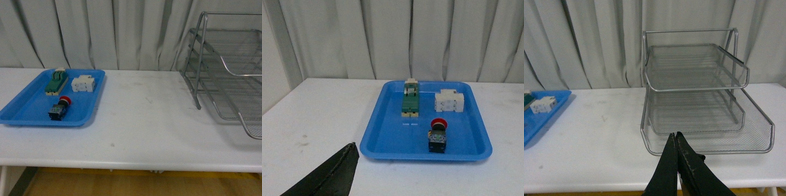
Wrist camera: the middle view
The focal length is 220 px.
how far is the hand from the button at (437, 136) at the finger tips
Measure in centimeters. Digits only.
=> 35.9
